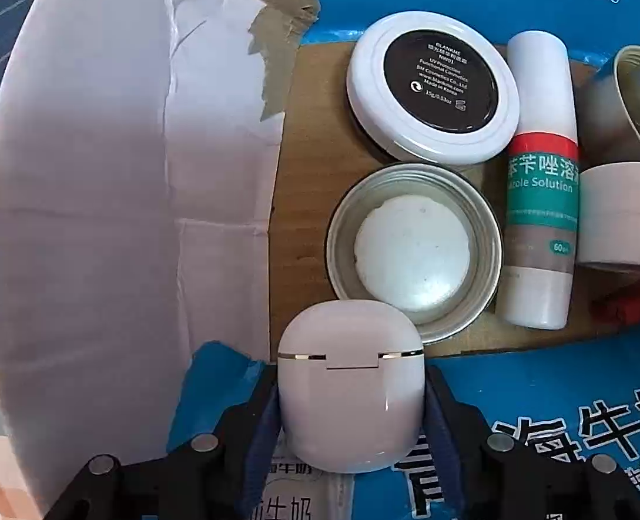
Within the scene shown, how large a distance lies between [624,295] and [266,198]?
169mm

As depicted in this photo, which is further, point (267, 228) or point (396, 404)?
point (267, 228)

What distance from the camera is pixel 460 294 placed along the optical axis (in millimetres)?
122

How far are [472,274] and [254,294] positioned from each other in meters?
0.086

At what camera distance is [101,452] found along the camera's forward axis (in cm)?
7.5

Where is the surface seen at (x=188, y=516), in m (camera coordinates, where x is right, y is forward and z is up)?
(-0.026, 0.053, -0.048)

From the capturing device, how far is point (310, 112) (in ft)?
0.487

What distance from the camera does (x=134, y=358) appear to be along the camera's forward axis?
0.318ft

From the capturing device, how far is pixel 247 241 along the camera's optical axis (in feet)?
0.471

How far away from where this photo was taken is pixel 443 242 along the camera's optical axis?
0.123 meters

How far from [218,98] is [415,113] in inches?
2.94

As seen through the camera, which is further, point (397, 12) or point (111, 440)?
point (397, 12)

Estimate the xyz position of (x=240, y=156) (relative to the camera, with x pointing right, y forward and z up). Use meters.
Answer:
(-0.032, 0.138, 0.041)

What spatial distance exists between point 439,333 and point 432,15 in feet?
0.425

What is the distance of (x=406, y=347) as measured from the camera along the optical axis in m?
0.101

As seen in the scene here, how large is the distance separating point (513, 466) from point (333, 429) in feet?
0.180

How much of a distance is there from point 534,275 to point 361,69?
3.97 inches

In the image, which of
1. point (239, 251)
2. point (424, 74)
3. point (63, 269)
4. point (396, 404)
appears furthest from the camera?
point (239, 251)

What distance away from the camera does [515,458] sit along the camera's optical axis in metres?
0.062

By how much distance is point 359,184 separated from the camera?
121 mm

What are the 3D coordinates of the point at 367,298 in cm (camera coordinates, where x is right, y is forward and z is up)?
(1.6, 12.5, -1.3)

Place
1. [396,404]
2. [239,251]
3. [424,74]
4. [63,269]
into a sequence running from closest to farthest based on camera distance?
[63,269], [396,404], [424,74], [239,251]

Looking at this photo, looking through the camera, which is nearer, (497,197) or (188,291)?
(188,291)
